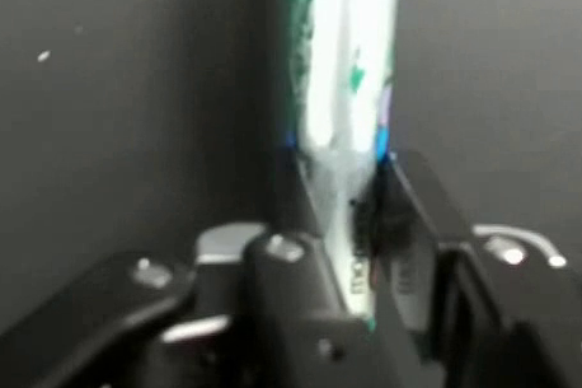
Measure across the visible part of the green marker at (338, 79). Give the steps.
True span: about 1.8 cm
Edge pixels: (285, 76), (392, 83)
Span in the image = sqrt((392 - 285)^2 + (83 - 76)^2) = 107 px
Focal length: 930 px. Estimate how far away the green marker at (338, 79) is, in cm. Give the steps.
Distance = focal length * true span / span in the image = 930 * 1.8 / 107 = 15.6 cm
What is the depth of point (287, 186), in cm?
15.4
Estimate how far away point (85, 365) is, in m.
0.103
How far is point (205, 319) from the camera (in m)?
0.120
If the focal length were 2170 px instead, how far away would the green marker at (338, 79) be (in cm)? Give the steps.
Distance = focal length * true span / span in the image = 2170 * 1.8 / 107 = 36.5 cm
